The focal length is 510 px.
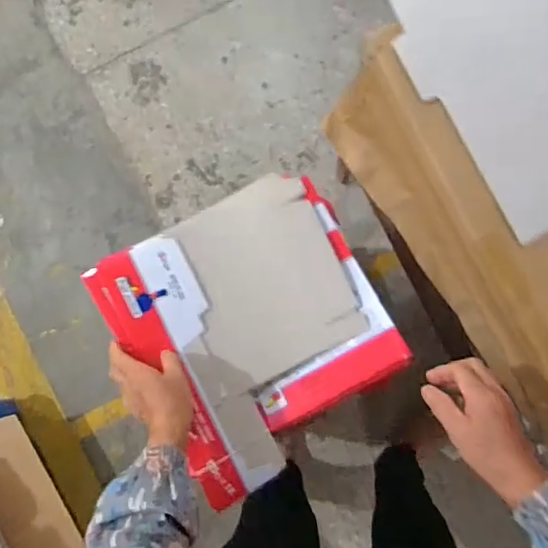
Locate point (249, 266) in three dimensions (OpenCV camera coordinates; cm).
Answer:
(-3.3, -1.0, 69.1)

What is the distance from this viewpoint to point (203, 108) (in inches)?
53.66

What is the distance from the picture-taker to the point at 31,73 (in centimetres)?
129.6

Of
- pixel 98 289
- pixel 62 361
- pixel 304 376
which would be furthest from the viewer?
pixel 62 361

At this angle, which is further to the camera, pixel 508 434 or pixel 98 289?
pixel 98 289

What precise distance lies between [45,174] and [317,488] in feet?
3.445

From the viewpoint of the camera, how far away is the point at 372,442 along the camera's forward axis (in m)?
1.275

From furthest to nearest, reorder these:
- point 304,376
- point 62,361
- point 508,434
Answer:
point 62,361
point 304,376
point 508,434

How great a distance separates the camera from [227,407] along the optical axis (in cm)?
66.9

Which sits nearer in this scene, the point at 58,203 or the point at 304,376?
the point at 304,376

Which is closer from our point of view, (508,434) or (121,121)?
(508,434)

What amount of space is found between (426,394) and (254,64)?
107.9 cm

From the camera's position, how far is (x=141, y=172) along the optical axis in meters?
1.315

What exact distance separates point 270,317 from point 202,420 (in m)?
0.161

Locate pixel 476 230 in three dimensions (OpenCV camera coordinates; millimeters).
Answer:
(241, -52, 607)

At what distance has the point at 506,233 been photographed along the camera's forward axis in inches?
23.71

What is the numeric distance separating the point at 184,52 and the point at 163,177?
13.51 inches

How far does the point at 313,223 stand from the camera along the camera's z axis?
0.699 meters

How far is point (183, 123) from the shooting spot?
1366 millimetres

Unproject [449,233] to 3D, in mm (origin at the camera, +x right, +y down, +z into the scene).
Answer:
(226, -53, 656)

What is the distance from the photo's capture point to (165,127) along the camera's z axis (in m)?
1.329

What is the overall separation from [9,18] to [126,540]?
1.378m

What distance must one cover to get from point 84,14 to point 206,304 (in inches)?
42.61
